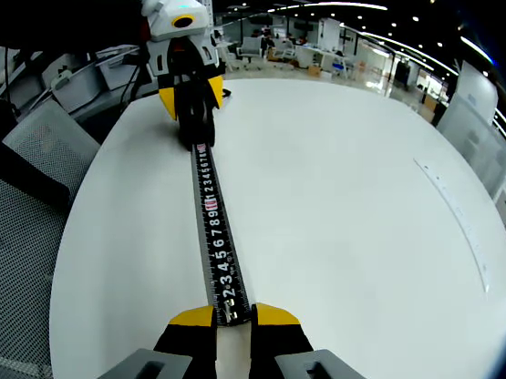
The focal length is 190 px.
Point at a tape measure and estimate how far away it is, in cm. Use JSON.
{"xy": [223, 276], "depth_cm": 13.0}
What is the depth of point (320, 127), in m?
0.27
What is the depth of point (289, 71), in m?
3.08
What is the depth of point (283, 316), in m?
0.08
